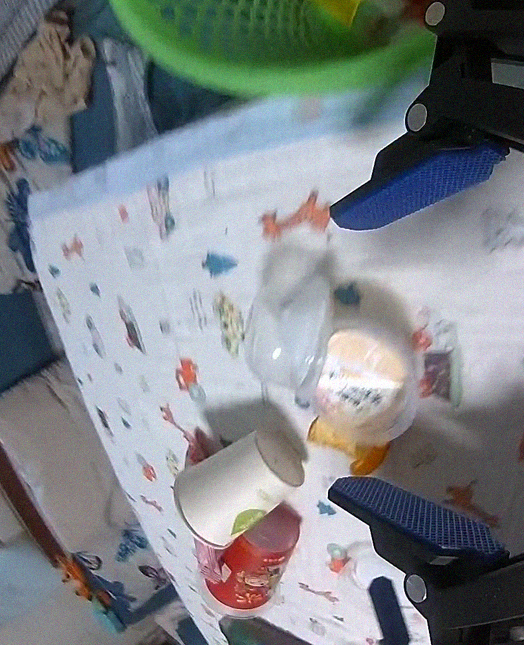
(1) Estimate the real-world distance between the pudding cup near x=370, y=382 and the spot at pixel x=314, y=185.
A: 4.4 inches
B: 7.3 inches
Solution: A
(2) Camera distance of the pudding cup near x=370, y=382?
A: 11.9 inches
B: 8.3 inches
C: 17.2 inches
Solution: B
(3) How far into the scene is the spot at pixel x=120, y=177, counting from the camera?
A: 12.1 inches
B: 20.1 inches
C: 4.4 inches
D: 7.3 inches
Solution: A
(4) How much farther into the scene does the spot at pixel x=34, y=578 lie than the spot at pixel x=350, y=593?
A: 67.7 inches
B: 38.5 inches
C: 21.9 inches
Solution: B
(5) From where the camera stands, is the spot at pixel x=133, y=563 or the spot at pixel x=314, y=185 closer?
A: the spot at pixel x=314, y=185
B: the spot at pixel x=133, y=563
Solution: A
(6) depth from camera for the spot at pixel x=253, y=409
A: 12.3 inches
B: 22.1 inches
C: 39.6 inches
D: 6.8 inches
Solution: A
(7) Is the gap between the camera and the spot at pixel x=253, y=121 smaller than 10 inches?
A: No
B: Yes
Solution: B
